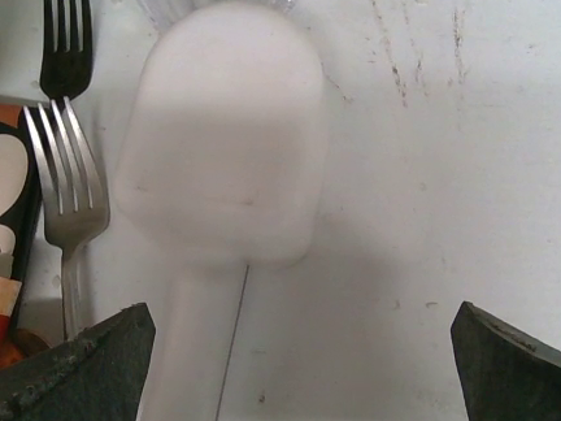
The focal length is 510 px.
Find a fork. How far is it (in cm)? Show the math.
Pixel: (75, 203)
Endpoints: (44, 222), (108, 211)
Apparent size = sqrt((108 - 44)^2 + (222 - 211)^2) = 65 px
Physical size: about 2.6 cm
Distance = focal length * physical size / apparent size = 510 * 2.6 / 65 = 20.4 cm
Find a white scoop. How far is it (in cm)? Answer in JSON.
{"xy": [220, 177], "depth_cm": 15.6}
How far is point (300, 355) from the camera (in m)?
0.180
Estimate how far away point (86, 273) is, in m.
0.198
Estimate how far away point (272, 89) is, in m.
0.161
